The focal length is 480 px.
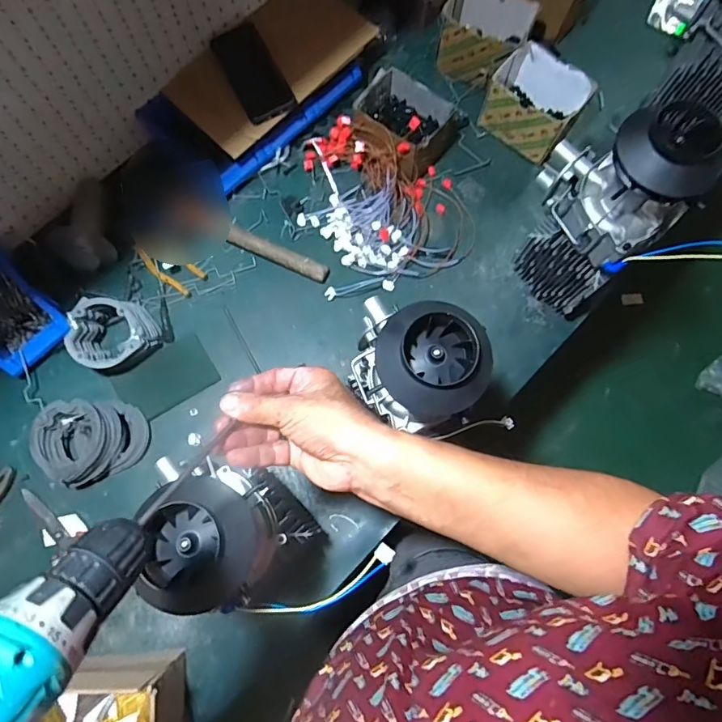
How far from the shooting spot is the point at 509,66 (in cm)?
78.7

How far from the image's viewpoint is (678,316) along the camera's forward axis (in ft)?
4.930

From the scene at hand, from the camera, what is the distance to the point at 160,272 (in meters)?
0.773

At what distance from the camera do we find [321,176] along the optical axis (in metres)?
0.824

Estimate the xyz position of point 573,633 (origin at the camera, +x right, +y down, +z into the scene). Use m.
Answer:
(0.111, 0.143, 0.252)

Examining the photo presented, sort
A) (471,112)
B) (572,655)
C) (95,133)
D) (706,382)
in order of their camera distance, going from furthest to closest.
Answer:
(706,382) > (471,112) > (95,133) > (572,655)

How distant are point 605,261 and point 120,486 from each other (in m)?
0.737

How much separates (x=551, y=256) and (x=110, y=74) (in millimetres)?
686

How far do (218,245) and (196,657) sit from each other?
612 mm

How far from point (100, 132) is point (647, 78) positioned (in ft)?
3.223

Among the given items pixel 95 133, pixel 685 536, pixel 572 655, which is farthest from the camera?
pixel 95 133

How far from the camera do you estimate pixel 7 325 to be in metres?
0.747

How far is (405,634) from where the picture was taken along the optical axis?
1.188 ft

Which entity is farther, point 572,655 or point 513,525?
point 513,525

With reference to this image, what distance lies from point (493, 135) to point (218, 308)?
55.7 cm

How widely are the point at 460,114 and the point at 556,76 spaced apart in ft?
0.526

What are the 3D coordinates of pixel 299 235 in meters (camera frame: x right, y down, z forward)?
(-0.103, -0.208, 0.802)

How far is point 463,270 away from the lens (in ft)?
2.603

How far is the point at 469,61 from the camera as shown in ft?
2.696

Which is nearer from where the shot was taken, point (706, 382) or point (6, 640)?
point (6, 640)

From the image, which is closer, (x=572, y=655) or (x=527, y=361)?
(x=572, y=655)

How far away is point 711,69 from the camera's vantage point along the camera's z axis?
694 millimetres

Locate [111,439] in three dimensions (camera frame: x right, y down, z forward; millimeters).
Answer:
(-359, 112, 692)
